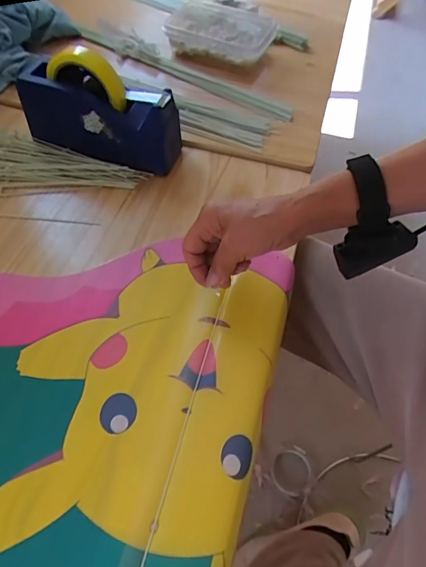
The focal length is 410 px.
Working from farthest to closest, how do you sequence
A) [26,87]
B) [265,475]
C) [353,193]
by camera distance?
[265,475] → [26,87] → [353,193]

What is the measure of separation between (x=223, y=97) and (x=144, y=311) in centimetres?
39.4

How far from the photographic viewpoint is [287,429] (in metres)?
0.868

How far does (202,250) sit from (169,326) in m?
0.093

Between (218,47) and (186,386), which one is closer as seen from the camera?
(186,386)

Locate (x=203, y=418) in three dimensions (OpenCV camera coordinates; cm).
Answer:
(-0.9, 12.7, 38.9)

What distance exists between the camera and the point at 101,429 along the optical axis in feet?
1.256

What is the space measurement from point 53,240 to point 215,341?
24.0 cm

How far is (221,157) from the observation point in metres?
0.597

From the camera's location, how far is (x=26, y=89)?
0.524 m

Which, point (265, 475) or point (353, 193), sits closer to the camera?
point (353, 193)

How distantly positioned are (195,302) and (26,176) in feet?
0.964

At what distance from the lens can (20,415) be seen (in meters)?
0.390

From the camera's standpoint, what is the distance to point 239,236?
1.223ft

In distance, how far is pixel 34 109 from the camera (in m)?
0.541

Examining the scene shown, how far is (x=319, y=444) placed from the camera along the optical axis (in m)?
0.870

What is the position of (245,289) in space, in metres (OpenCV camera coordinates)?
(0.036, 0.007, 0.459)

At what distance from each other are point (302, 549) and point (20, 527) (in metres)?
0.445

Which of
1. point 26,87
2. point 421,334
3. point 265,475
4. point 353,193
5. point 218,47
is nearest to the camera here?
point 353,193

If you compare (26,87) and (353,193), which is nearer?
(353,193)

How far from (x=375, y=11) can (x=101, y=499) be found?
1.890 metres

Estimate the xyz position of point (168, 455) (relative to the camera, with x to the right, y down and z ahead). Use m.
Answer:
(-0.040, 0.155, 0.372)

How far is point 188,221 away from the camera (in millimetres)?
538
